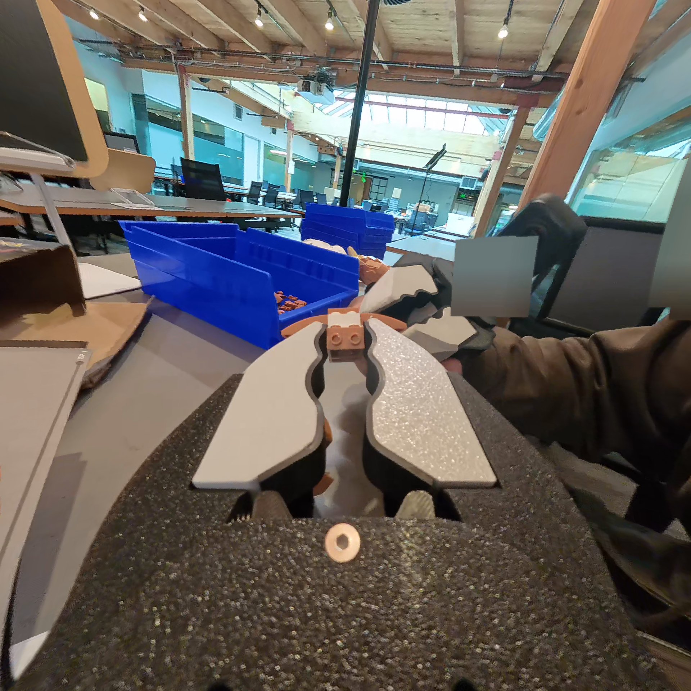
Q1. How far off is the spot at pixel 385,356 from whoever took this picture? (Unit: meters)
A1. 0.103 meters

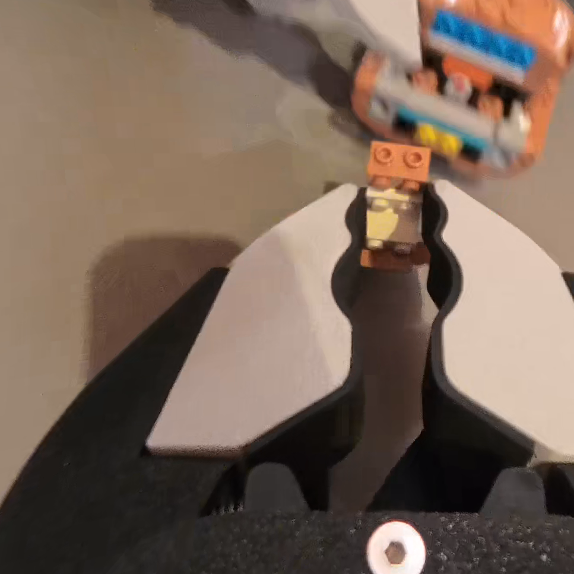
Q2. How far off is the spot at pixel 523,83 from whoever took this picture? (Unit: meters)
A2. 0.126 meters

